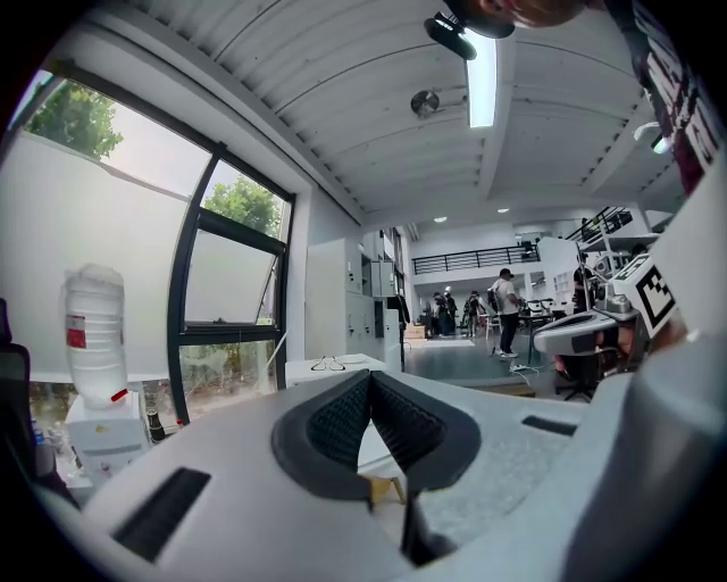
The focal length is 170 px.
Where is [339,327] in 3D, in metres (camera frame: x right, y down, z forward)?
(-0.204, 0.316, 1.272)

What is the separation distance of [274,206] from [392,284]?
1547 millimetres

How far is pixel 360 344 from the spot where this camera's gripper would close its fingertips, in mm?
1406

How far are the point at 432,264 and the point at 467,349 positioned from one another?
8.324 ft

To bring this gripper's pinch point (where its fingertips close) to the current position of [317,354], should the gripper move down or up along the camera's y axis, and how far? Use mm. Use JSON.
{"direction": "down", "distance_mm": 502}

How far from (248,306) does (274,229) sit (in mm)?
834

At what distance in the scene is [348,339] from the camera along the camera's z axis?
1.260 meters

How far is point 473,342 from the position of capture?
4006mm

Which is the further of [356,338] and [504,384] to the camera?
[504,384]

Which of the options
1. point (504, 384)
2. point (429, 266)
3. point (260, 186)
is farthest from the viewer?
point (429, 266)

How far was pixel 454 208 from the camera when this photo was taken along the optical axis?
2.169 meters

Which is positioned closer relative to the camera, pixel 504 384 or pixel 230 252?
pixel 230 252

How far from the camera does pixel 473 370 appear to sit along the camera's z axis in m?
2.224

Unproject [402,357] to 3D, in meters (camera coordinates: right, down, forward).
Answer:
(0.678, 1.319, 3.001)

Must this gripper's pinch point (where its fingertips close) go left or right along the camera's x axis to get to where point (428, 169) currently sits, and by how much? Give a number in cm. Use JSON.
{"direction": "right", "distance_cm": 75.7}

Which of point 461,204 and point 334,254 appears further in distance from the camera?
point 461,204

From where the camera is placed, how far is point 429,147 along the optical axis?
1.451 metres

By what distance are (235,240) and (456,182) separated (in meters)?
2.617

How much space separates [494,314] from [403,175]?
108.51 inches

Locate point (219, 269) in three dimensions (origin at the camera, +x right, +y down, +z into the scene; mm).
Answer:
(-1181, -133, 1137)

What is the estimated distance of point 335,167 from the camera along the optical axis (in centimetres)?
178.0

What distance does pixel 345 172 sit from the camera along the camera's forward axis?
1857 millimetres

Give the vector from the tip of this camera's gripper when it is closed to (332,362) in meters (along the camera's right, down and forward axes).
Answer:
(-0.162, 0.294, 0.629)

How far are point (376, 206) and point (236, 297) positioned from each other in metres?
2.282

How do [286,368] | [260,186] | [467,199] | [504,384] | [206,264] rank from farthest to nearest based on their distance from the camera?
1. [467,199]
2. [504,384]
3. [260,186]
4. [206,264]
5. [286,368]

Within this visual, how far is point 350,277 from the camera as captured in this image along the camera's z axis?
4.590 feet

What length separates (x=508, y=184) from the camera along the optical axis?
70.11 inches
